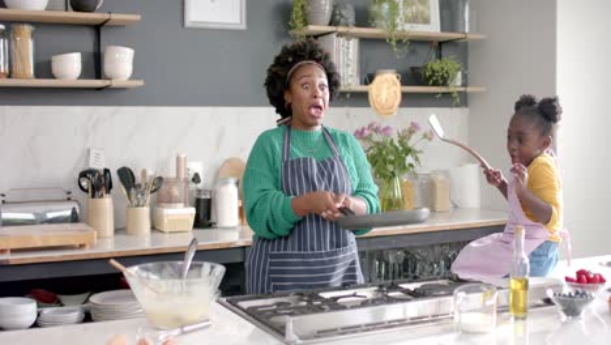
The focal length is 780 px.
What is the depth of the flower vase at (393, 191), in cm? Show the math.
Edges: (394, 177), (394, 210)
Actual size ≈ 19.3 cm
Size in the image = 210 - 177 = 33 px
Distance from the camera = focal length · actual size / size in the image = 780 · 19.3 / 33 = 456.2 cm
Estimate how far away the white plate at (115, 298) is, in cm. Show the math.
Edges: (89, 298), (135, 297)
Actual size ≈ 19.7 cm
Size in the image = √((135 - 89)² + (298 - 297)²) = 46 px
Distance from the camera = focal length · actual size / size in the image = 780 · 19.7 / 46 = 334.0 cm
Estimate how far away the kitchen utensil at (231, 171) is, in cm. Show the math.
Edges: (239, 157), (239, 197)
Actual size ≈ 22.2 cm
Size in the image = 197 - 157 = 40 px
Distance from the camera = focal length · actual size / size in the image = 780 · 22.2 / 40 = 432.9 cm
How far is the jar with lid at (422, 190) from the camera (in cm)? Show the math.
Edges: (422, 172), (422, 207)
Actual size ≈ 22.2 cm
Size in the image = 207 - 172 = 35 px
Distance from the camera = focal length · actual size / size in the image = 780 · 22.2 / 35 = 494.7 cm
